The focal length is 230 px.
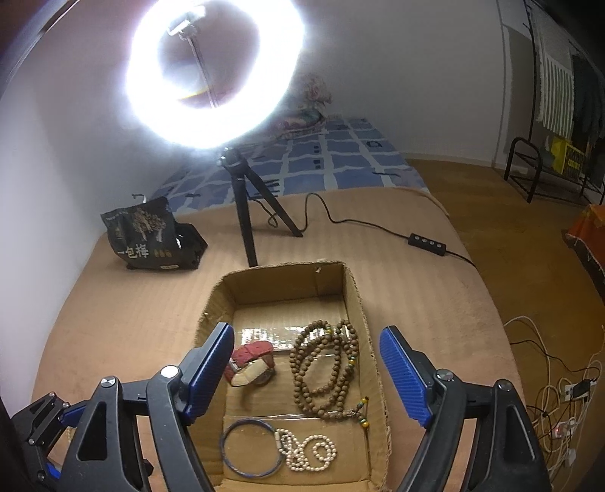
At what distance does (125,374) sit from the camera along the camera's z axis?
0.251m

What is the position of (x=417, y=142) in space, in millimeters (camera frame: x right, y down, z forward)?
(796, -852, 1340)

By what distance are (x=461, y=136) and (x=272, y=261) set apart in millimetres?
1747

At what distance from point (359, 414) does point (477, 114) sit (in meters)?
1.934

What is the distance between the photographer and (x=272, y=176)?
67.5 cm

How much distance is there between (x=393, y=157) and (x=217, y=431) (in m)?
0.836

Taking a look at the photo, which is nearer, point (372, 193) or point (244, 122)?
point (244, 122)

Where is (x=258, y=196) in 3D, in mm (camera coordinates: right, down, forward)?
(-121, -173, 583)

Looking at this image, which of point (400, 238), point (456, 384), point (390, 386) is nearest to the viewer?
point (456, 384)

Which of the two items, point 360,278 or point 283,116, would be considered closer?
point 360,278

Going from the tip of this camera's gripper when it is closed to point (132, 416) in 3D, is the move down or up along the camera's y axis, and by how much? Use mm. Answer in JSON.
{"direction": "down", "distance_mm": 16}

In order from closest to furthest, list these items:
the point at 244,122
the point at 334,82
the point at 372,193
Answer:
the point at 244,122 → the point at 372,193 → the point at 334,82

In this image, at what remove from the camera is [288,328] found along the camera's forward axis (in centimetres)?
28.4

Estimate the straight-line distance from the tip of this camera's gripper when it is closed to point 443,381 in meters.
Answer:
0.081

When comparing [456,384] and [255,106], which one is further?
[255,106]

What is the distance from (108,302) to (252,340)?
0.365m

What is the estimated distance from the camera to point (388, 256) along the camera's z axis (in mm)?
360

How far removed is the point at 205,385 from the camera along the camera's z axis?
0.237ft

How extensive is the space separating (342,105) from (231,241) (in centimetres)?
127.6

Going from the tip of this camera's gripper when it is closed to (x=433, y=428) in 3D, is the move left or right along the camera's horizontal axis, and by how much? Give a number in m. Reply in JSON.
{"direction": "right", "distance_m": 0.036}

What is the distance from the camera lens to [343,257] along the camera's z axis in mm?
372

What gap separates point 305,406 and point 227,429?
9.1cm

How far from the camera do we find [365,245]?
383mm

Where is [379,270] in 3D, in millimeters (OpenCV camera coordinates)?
(114, 11, 341)

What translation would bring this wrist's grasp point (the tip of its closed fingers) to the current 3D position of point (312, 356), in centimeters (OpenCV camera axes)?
(0.7, 6.9, 12.0)

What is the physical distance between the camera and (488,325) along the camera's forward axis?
9.53 inches

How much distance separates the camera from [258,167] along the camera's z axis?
29.70 inches
